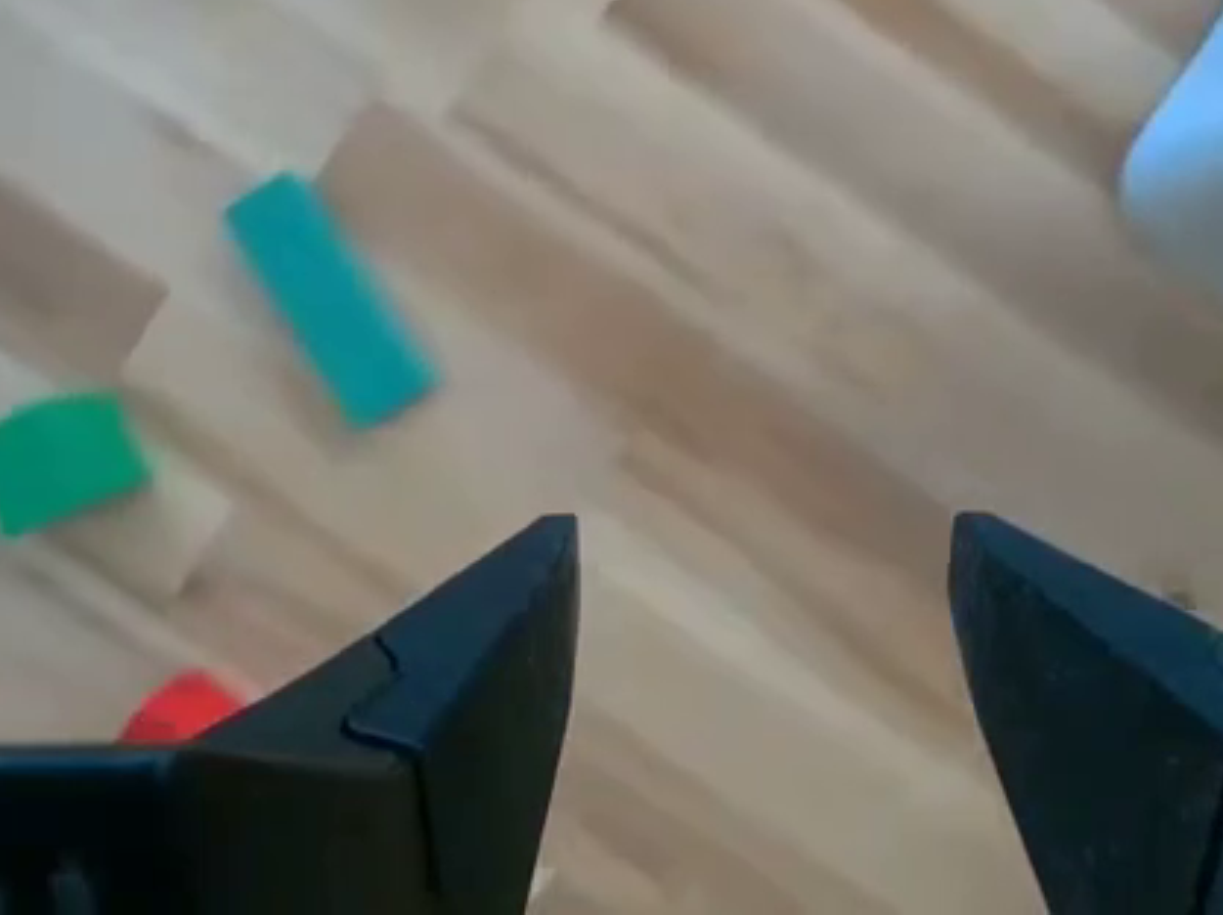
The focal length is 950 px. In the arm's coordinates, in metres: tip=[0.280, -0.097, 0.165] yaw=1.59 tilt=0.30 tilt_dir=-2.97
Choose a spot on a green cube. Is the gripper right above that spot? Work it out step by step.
Green cube: pixel (54, 456)
Spot straight below the gripper: (749, 414)
Error right in the picture ≈ -0.191 m
Error up in the picture ≈ -0.008 m
Picture right, in the arm's axes = (cos(yaw), sin(yaw)) = (cos(1.59), sin(1.59)) = (-0.019, 1.000)
Picture up, in the arm's axes = (-sin(yaw), cos(yaw)) = (-1.000, -0.019)
Move = error right × picture right + error up × picture up = -0.191 × (-0.019, 1.000) + (-0.008) × (-1.000, -0.019) = (0.012, -0.191) m
New position = tip + move = (0.280, -0.097) + (0.012, -0.191) = (0.292, -0.288) m
Distance to move = √(0.012² + (-0.191)²) = 0.191 m
Lined up (within 0.02 m)? 0.191 ≥ 0.02, so no
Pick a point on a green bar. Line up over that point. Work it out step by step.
Green bar: pixel (332, 300)
Spot straight below the gripper: (749, 414)
Error right in the picture ≈ -0.119 m
Error up in the picture ≈ 0.034 m
Picture right, in the arm's axes = (cos(yaw), sin(yaw)) = (cos(1.59), sin(1.59)) = (-0.019, 1.000)
Picture up, in the arm's axes = (-sin(yaw), cos(yaw)) = (-1.000, -0.019)
Move = error right × picture right + error up × picture up = -0.119 × (-0.019, 1.000) + 0.034 × (-1.000, -0.019) = (-0.032, -0.120) m
New position = tip + move = (0.280, -0.097) + (-0.032, -0.120) = (0.248, -0.217) m
Distance to move = √((-0.032)² + (-0.120)²) = 0.124 m
Lined up already (within 0.02 m)? 0.124 ≥ 0.02, so no
